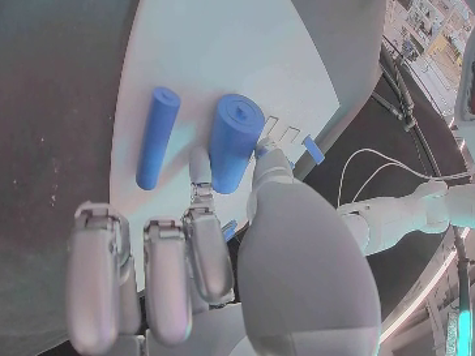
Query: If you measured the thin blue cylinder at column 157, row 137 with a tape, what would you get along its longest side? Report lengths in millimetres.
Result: 49 mm
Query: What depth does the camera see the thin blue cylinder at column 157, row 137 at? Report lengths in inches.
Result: 3.1 in
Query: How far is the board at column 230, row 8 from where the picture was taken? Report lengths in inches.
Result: 2.6 in
